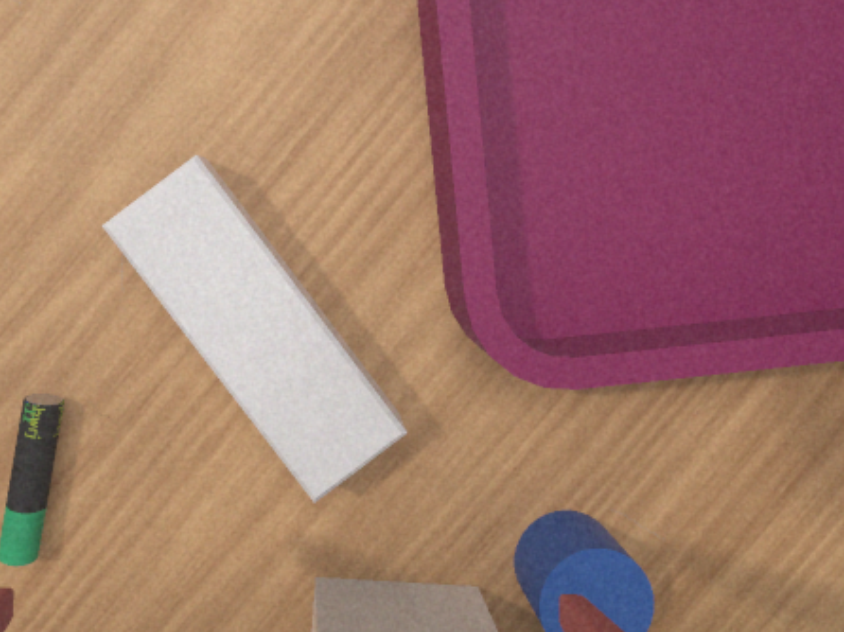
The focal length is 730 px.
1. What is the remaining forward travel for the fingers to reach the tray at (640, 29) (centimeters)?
6.6 cm
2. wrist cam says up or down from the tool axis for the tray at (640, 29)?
up
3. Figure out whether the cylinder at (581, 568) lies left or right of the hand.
right
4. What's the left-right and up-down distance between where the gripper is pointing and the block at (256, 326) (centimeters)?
left 0.9 cm / up 4.3 cm
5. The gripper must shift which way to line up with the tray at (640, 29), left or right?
right
